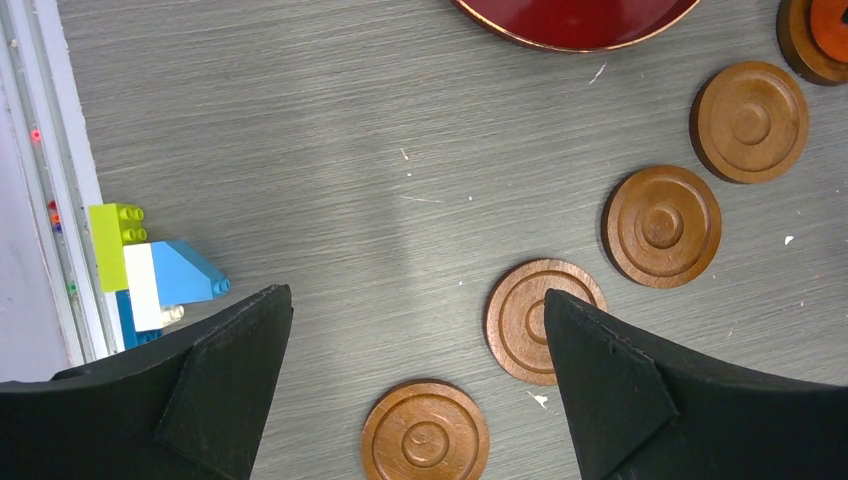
Q1. Is the coaster at column 661, row 230 still farther away than 100 millimetres along the line the tool tip is pointing?
A1. Yes.

Q2. The gripper must shift which way to line up with the coaster at column 661, row 230, left or right?
A2. My answer: right.

